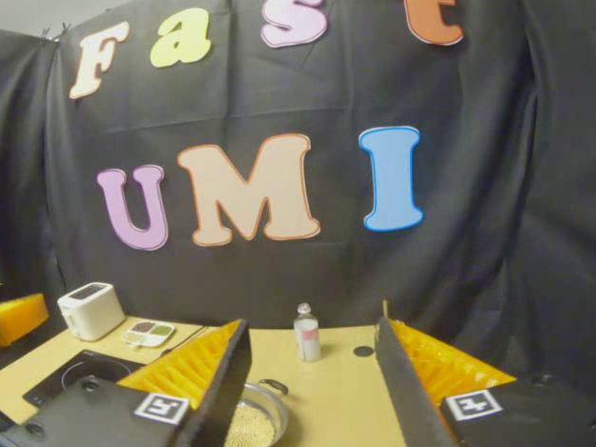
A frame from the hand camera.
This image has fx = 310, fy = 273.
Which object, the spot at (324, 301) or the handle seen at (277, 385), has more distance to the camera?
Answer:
The spot at (324, 301)
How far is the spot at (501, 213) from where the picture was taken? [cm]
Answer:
79.7 cm
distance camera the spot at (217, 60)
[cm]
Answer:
78.6 cm
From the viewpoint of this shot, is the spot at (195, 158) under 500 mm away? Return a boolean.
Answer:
False
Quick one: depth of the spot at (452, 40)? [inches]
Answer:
27.2 in
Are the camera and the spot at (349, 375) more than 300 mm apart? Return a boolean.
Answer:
True
